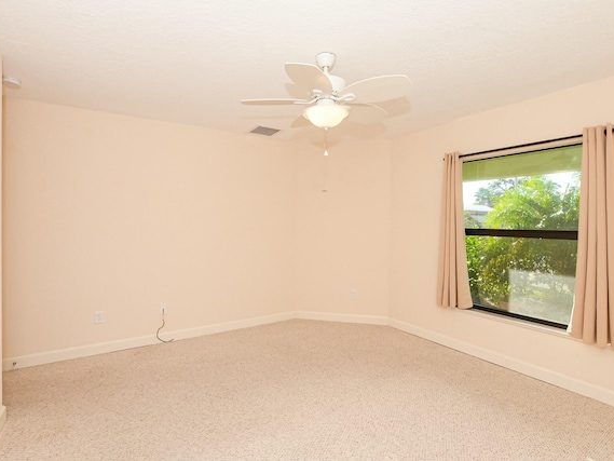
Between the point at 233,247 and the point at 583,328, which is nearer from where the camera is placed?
the point at 583,328

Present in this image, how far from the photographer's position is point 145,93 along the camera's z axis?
10.1 feet

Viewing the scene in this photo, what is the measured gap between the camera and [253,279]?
184 inches

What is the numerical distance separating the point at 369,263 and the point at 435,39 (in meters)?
3.09

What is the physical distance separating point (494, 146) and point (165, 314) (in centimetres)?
385

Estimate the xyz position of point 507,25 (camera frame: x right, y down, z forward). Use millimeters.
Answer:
(1112, -1139, 2045)

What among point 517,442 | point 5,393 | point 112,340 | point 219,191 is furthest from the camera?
point 219,191

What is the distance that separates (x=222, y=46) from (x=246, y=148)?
7.64 feet

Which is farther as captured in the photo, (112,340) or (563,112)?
(112,340)

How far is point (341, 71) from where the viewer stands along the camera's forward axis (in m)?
2.60

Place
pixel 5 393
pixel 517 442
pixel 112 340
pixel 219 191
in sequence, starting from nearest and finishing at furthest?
pixel 517 442 → pixel 5 393 → pixel 112 340 → pixel 219 191

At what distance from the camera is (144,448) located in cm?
212

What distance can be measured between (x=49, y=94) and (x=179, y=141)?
126 cm

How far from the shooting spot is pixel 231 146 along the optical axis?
444 centimetres

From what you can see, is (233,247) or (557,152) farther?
(233,247)

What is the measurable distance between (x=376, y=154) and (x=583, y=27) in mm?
2798

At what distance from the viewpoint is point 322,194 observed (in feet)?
16.3

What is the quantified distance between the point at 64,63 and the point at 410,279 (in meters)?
4.00

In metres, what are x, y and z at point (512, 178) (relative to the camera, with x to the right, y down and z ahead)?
(1.97, -0.50, 3.55)

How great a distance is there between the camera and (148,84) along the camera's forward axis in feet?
9.45

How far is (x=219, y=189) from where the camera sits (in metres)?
4.36

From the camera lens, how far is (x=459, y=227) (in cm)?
381

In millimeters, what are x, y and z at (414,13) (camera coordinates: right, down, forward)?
(564, -1137, 1918)
